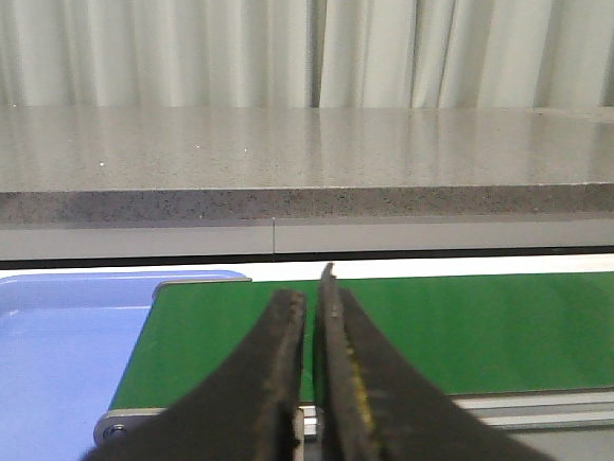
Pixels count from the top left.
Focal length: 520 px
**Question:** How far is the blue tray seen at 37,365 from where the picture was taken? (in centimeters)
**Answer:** approximately 44.5 cm

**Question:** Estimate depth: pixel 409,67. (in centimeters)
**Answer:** approximately 99.2 cm

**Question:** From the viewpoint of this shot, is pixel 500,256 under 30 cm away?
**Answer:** nope

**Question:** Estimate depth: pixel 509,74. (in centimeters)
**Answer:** approximately 99.8 cm

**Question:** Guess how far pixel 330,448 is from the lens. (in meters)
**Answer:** approximately 0.082 m

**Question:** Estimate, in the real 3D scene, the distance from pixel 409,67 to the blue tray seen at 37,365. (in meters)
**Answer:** approximately 0.811 m

